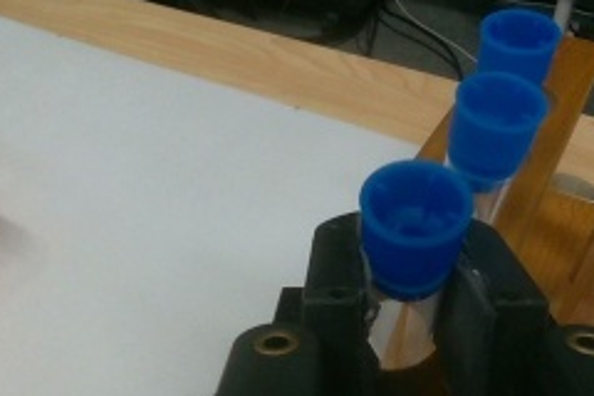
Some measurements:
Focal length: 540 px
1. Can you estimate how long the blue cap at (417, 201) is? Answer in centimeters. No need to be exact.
2 cm
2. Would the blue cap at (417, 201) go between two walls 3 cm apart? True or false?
true
